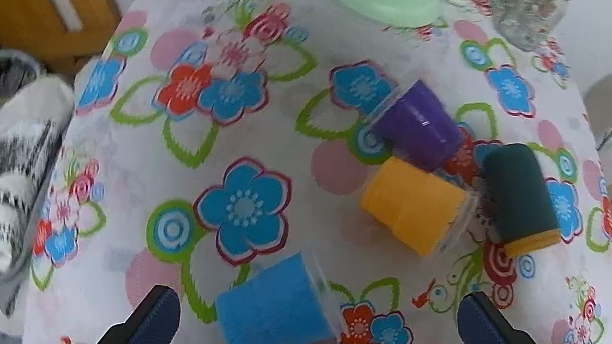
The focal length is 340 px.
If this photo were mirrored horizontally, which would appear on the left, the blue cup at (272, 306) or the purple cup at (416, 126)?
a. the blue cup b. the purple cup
b
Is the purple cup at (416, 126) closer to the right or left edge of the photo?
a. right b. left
a
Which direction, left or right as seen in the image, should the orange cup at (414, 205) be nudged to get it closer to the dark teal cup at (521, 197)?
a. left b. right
b
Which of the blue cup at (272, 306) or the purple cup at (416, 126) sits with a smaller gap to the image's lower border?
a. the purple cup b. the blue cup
b
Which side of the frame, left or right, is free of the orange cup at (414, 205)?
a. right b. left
b
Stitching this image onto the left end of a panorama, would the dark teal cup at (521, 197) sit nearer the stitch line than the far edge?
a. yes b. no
a
